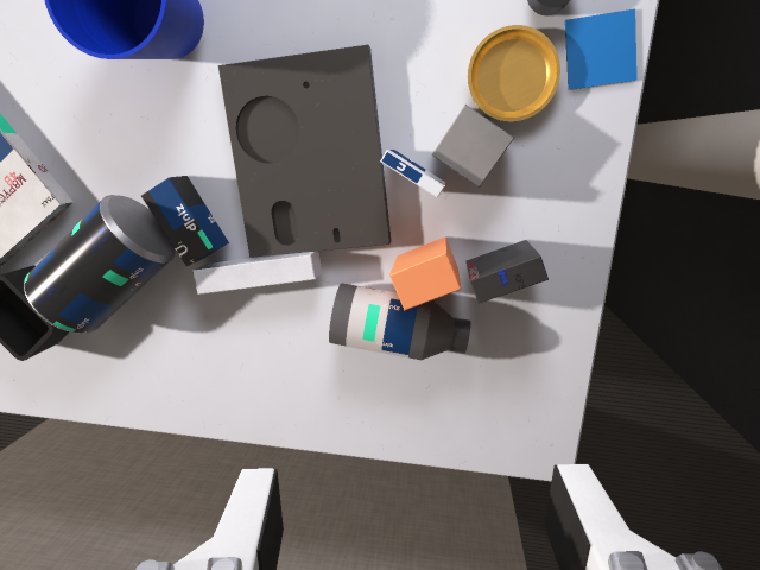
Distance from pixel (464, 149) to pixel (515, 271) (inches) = 4
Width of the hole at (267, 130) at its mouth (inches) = 2
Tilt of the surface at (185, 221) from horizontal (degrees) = 1
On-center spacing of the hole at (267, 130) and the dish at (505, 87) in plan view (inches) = 8
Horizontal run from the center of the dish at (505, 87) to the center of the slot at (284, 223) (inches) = 9
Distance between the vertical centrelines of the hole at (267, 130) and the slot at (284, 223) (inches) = 3
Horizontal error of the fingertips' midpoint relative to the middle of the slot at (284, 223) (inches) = 5
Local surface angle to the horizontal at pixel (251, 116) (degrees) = 0
